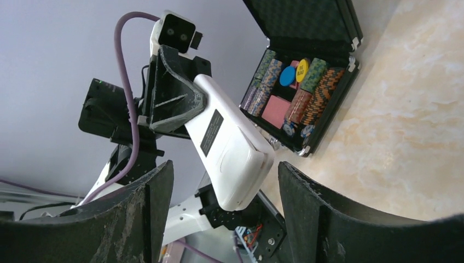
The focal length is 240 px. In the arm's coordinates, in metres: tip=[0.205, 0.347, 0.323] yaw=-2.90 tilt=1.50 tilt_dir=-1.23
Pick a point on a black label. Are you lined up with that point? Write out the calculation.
Black label: at (216, 119)
Where the gripper would land if lowered vertically: (234, 168)
Offset right in the image: about -0.014 m
Offset up in the image: about 0.045 m
Image right, in the arm's axes = (cos(yaw), sin(yaw)) = (cos(-2.90), sin(-2.90)) = (-0.971, -0.239)
Image up, in the arm's axes = (-sin(yaw), cos(yaw)) = (0.239, -0.971)
Move = offset right * image right + offset up * image up = -0.014 * (-0.971, -0.239) + 0.045 * (0.239, -0.971) = (0.024, -0.040) m
Goal = tip + move = (0.205, 0.347) + (0.024, -0.040) = (0.229, 0.307) m
Distance to move = sqrt(0.024^2 + (-0.040)^2) = 0.047 m
Lined up (within 0.02 m)? 0.047 >= 0.02, so no
